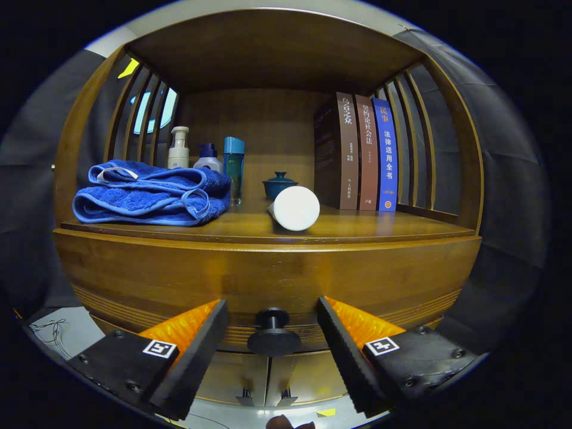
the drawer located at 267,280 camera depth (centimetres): 13.2
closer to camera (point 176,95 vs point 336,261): point 336,261
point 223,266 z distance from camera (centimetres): 12.7
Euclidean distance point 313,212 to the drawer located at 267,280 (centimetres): 7.0
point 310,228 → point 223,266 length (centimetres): 8.5
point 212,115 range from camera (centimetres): 42.2
